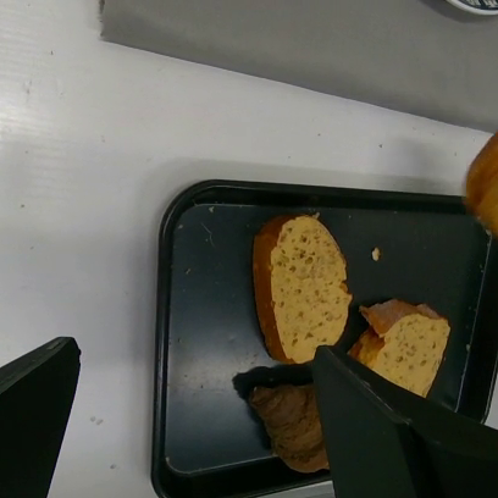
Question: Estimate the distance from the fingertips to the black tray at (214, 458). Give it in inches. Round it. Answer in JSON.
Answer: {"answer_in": 10}

